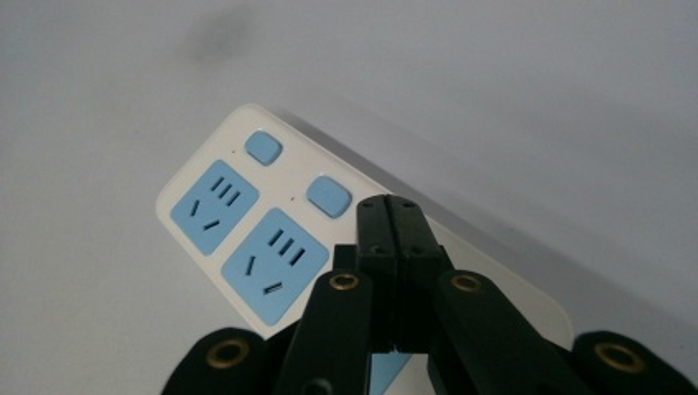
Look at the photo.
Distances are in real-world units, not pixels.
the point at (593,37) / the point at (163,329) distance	9.6in
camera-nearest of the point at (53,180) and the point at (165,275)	The point at (165,275)
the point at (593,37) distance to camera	6.4in
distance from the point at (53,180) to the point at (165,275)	5.3in
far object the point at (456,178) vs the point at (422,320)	The point at (456,178)
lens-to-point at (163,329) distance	6.7in
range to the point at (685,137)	5.3in
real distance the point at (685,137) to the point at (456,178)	3.3in
